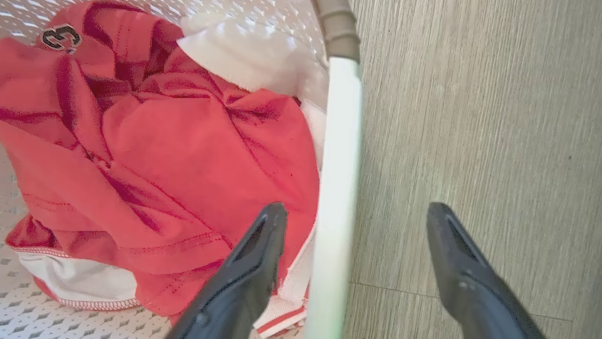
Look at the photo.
The direct distance between the surface at (x=552, y=270) and the surface at (x=519, y=88) works out to 14.0 cm.
The real-world distance between the surface at (x=416, y=182) and the surface at (x=553, y=239) is approximately 11.0 cm.
In camera coordinates, the surface at (x=521, y=183) has a depth of 24.3 cm.
